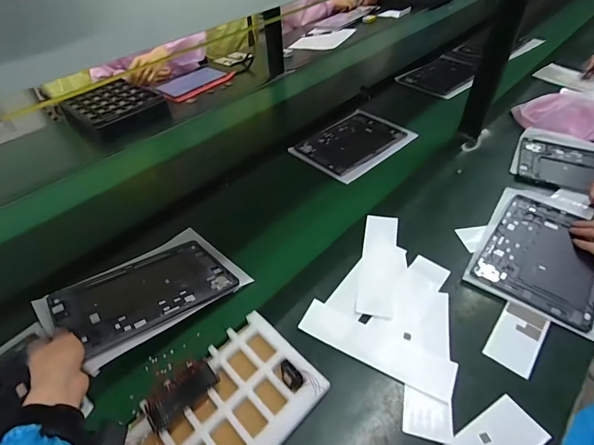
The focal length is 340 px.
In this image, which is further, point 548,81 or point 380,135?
point 548,81

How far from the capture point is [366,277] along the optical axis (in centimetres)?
58.9

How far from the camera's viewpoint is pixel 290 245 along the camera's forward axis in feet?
2.186

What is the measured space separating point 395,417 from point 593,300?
14.35 inches

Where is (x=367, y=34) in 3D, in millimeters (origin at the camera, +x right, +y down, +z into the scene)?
(318, -864, 1597)

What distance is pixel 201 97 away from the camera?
1.116 m

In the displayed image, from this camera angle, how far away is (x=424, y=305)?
55.3cm

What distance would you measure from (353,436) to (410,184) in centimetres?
50.5

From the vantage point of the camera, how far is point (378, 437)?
0.420 meters

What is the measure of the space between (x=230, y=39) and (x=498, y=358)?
1.881 metres

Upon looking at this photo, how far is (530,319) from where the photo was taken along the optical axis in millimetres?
528

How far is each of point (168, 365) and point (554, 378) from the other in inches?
19.91

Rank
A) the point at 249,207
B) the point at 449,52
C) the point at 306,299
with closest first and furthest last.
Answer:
1. the point at 306,299
2. the point at 249,207
3. the point at 449,52

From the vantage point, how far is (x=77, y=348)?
397 mm

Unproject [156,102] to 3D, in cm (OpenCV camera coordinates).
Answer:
(-42.0, -35.7, 99.2)

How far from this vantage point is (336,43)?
1.465 m

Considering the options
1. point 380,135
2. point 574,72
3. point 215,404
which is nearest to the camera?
point 215,404

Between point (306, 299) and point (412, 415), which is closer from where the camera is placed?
point (412, 415)

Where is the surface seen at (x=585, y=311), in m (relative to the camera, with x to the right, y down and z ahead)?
(0.422, 0.131, 0.531)

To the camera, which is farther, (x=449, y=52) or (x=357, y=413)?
(x=449, y=52)

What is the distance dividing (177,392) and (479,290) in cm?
47.2

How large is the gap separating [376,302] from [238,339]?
225 millimetres

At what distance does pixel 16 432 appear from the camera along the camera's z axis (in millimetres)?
297
